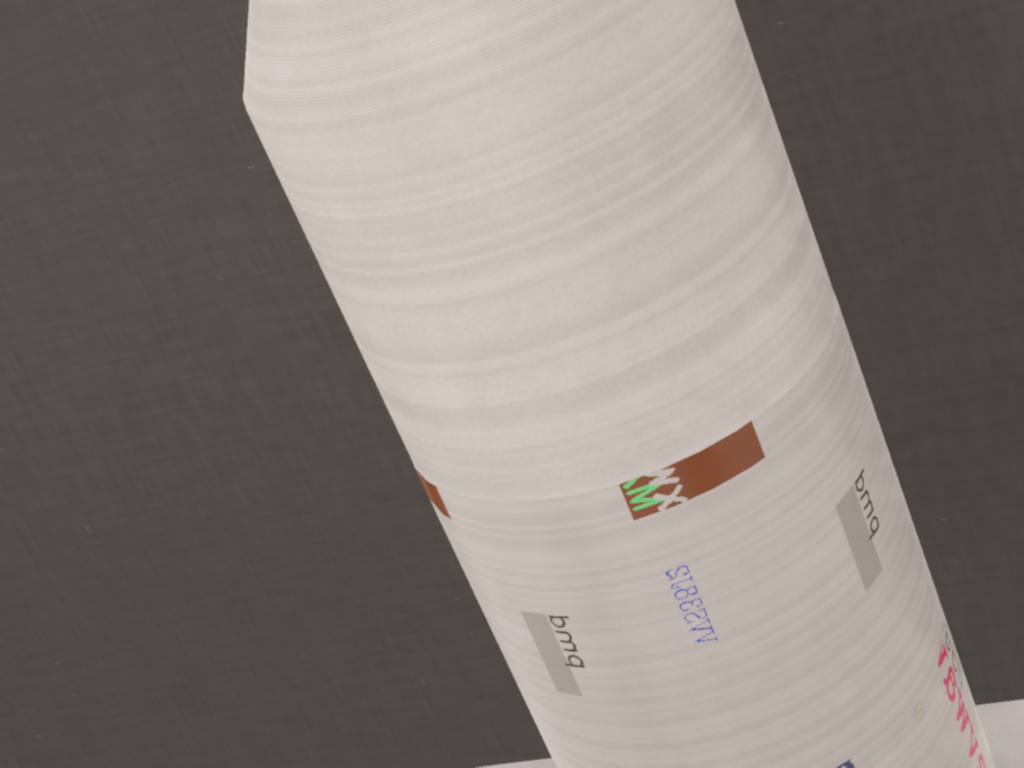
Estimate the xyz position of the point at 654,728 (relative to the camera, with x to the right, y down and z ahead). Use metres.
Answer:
(0.027, 0.065, 0.368)

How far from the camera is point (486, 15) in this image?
0.306 m

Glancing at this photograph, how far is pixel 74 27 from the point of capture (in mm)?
614

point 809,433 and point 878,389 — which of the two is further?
point 878,389

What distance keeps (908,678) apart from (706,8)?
5.47 inches

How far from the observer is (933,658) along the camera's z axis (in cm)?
38.8

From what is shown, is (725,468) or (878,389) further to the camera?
(878,389)

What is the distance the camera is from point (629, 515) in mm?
344

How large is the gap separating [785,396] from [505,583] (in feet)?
0.211

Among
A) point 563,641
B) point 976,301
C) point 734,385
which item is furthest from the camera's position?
point 976,301

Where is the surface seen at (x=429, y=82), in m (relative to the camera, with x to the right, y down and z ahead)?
(-0.013, -0.048, 0.308)

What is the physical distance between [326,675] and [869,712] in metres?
0.395

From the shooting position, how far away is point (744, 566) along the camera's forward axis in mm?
351

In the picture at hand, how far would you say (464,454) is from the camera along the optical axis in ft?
1.145

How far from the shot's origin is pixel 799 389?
0.348m

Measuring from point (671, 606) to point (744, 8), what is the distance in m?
0.255

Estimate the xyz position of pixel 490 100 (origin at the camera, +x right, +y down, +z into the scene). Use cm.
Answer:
(-0.3, -4.5, 30.8)

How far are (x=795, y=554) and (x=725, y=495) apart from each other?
0.020m

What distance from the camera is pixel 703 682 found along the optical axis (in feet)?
1.182

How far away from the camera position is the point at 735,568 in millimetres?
351

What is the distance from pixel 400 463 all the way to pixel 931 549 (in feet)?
0.599

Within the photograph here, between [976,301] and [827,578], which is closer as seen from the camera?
[827,578]

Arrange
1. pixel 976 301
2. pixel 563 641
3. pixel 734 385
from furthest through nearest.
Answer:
pixel 976 301 → pixel 563 641 → pixel 734 385
